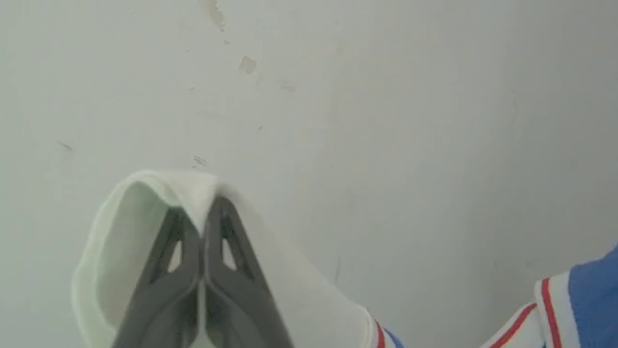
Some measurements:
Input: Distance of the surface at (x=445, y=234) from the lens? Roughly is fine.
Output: 56 cm
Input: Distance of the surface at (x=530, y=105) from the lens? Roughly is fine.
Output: 56 cm
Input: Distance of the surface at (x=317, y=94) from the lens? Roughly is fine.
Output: 45 cm
